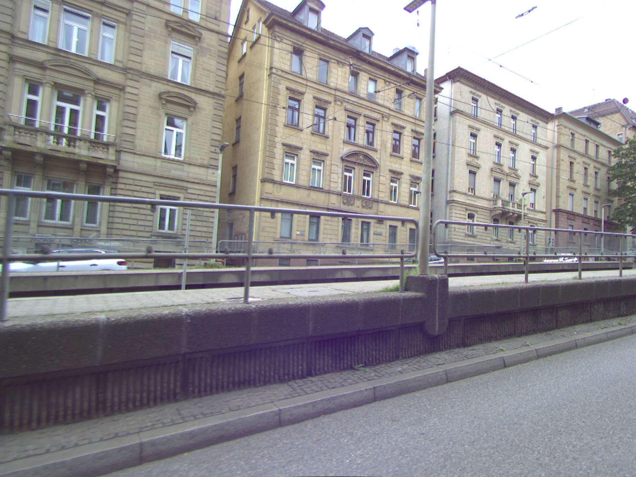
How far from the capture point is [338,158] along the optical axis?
27.0 m

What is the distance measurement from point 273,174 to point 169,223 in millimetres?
6639

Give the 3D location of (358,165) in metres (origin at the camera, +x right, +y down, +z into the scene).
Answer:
(2.89, -4.93, 27.68)

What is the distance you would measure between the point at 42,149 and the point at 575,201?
49.3m

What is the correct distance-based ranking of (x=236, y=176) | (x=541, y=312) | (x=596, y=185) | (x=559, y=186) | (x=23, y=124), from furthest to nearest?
1. (x=596, y=185)
2. (x=559, y=186)
3. (x=236, y=176)
4. (x=23, y=124)
5. (x=541, y=312)

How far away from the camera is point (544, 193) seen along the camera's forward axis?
4294 cm

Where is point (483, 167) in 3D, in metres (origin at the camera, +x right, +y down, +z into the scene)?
(15.27, -6.31, 35.23)

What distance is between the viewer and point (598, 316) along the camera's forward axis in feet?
23.6

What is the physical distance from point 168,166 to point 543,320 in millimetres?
19548

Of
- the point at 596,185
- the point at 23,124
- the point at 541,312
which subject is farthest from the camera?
the point at 596,185

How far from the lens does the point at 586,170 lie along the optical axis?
1793 inches

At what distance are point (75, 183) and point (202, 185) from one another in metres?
5.83

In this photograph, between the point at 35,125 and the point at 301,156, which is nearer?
the point at 35,125

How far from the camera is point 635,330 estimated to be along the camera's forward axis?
6.75m

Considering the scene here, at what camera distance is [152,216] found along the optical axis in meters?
20.8

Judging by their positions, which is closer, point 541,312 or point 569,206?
point 541,312

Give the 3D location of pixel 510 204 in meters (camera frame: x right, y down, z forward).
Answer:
(18.14, -3.07, 35.83)

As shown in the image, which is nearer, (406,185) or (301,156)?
(301,156)

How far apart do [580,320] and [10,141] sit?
2121 centimetres

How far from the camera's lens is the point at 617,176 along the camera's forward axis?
142 feet

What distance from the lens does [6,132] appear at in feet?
56.7

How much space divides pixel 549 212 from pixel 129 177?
41528 mm

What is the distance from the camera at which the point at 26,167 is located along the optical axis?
1836 cm
